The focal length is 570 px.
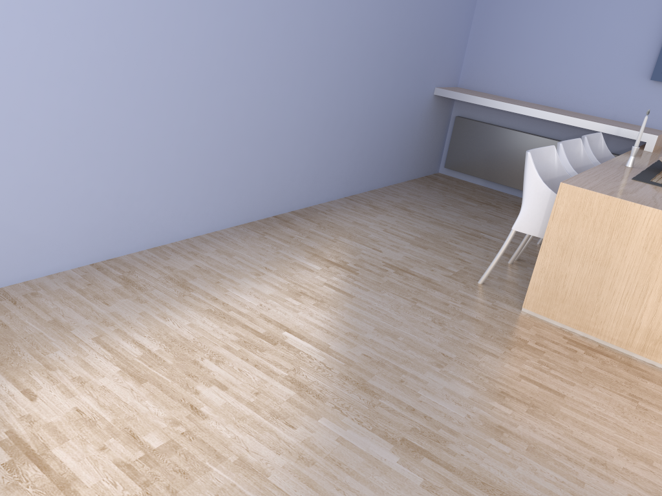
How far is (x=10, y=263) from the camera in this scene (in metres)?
2.51

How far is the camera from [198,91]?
9.86 feet

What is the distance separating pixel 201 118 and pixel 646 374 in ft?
8.32

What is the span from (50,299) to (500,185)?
4125 mm

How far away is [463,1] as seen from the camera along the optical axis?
4.96 meters

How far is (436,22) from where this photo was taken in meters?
4.71

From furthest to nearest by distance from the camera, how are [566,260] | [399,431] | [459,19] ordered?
1. [459,19]
2. [566,260]
3. [399,431]

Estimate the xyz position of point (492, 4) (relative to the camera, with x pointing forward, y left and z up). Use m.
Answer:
(5.07, -1.43, 2.15)

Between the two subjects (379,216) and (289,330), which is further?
(379,216)

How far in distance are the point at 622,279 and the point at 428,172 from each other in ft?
9.86

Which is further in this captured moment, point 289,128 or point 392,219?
point 392,219

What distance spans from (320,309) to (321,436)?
2.94 ft

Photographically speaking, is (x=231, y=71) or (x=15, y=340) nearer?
(x=15, y=340)

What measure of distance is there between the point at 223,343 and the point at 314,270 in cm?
90

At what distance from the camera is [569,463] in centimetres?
199

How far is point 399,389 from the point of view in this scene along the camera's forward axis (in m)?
2.25

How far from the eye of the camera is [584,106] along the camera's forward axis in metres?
4.81

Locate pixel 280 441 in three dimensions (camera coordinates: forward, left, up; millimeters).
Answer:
(1882, 167, -635)

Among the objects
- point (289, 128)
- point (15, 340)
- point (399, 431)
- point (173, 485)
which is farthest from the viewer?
point (289, 128)

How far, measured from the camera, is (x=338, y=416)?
2040 mm

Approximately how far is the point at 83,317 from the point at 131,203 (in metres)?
0.73

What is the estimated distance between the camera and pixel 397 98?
15.2ft

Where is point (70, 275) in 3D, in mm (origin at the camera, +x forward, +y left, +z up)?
(2705, 1231, -130)
